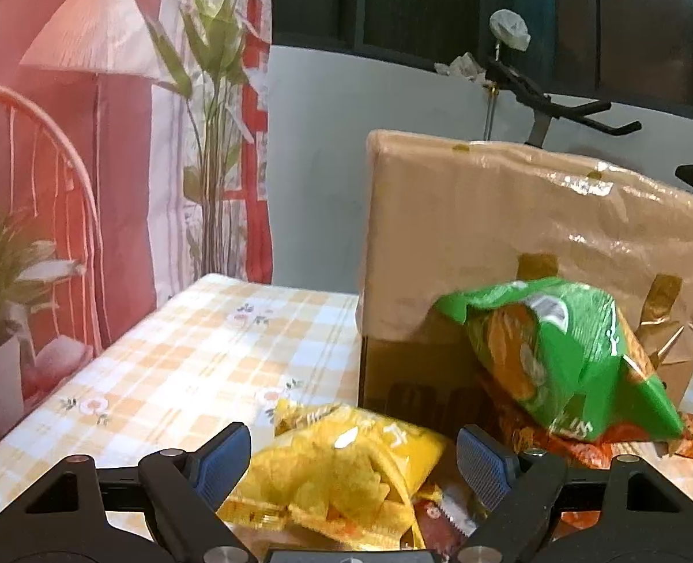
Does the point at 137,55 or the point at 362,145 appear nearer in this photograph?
the point at 137,55

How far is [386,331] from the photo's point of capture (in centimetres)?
28.8

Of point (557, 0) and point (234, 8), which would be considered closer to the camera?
point (234, 8)

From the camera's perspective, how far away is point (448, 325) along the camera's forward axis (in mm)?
281

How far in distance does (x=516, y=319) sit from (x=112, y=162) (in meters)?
0.477

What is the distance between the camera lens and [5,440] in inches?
10.45

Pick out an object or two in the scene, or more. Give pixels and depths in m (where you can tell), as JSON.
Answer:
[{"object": "crinkly yellow chip bag", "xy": [345, 480]}, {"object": "shiny green bag", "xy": [564, 359], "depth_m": 0.161}, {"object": "taped cardboard box", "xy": [535, 226], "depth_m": 0.254}]

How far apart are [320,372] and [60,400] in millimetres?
258

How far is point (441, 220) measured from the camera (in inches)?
10.20

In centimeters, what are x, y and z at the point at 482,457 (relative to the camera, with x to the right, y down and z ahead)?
(3.9, 4.9, 11.1)

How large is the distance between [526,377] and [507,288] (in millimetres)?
68

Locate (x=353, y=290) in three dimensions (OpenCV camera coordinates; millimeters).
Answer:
(23, 31, 1518)

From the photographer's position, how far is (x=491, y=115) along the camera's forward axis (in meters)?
1.709

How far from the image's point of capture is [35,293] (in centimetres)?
35.7

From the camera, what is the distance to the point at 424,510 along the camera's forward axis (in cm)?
24.2

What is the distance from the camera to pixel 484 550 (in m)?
0.056

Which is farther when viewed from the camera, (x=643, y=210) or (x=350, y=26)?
(x=350, y=26)

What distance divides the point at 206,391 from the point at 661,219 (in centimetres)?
39.7
